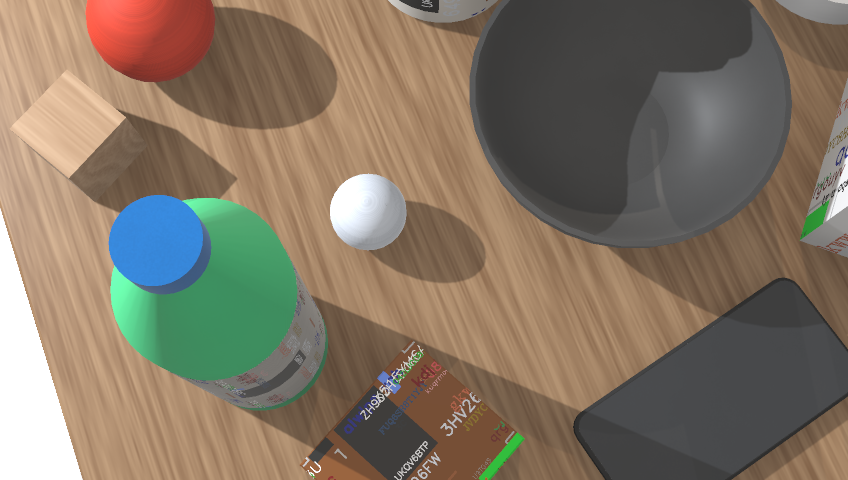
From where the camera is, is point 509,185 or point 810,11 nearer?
point 509,185

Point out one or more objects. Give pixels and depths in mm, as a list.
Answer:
- bowl (630, 113): 566 mm
- cube (80, 135): 523 mm

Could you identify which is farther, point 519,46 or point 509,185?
point 519,46

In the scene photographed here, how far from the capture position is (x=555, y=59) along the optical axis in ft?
1.858

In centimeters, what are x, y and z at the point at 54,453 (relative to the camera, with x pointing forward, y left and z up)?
(138.3, 49.7, -28.7)

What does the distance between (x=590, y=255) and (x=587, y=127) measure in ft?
0.234

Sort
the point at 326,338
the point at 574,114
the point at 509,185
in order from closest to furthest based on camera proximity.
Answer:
the point at 509,185 < the point at 326,338 < the point at 574,114

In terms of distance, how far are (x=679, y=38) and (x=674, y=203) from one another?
9.2 centimetres

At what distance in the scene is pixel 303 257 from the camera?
0.550 meters

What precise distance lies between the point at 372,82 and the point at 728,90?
0.193 m

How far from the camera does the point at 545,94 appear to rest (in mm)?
567

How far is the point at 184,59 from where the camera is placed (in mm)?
537

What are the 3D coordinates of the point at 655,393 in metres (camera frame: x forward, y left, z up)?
(0.523, -0.118, -0.078)

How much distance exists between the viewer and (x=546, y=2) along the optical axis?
0.546 meters

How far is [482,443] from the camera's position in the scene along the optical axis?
1.635 ft

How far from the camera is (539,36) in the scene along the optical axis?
0.557 metres

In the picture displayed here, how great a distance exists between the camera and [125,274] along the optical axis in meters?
0.324

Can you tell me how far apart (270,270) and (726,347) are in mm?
263
